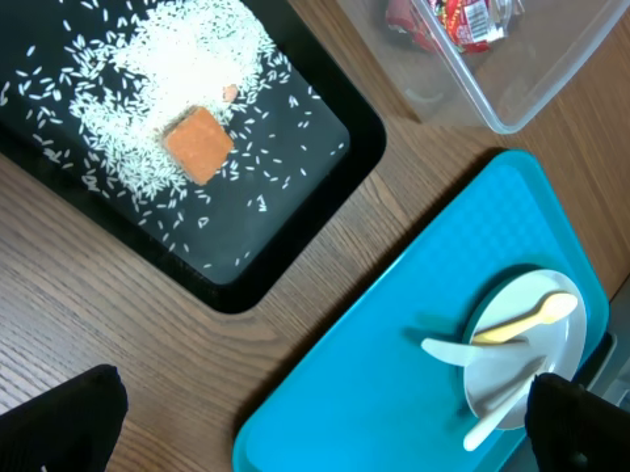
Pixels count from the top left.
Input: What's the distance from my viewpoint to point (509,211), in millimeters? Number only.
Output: 436
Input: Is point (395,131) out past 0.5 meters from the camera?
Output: No
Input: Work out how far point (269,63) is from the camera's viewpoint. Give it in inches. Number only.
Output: 12.5
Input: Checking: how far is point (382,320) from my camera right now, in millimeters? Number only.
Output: 400
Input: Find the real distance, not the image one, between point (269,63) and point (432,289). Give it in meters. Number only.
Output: 0.254
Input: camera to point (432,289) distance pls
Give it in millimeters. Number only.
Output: 417
